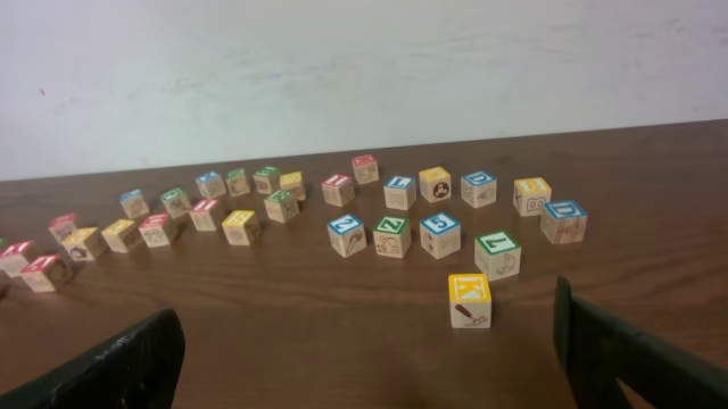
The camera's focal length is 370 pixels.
Toward the blue-faced cube seen at <564, 215>, the yellow block seen at <469, 288> must move in the image in this vertical direction: up.
to get centred horizontally in the frame, the blue-faced cube seen at <564, 215> needs to go left.
As seen in the photo, from the yellow block seen at <469, 288> the gripper is off to the left.
